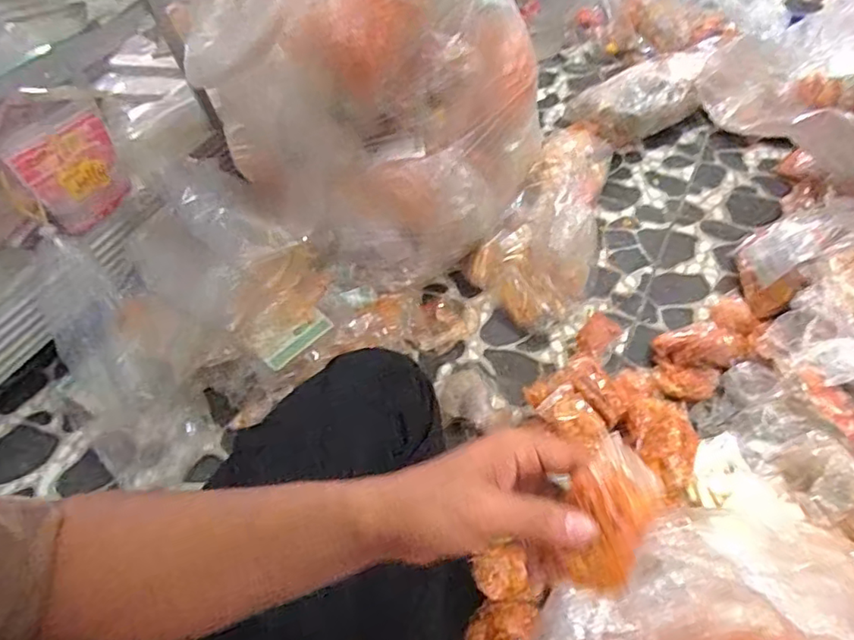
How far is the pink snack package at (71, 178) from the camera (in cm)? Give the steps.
Edge pixels: (32, 123), (95, 226)
Physical span ≈ 16.9 cm
Span in the image = √((95 − 32)² + (226 − 123)²) = 121 px
Focal length ≈ 570 px
Distance = focal length × physical span / span in the image = 570 × 16.9 / 121 = 79.6 cm
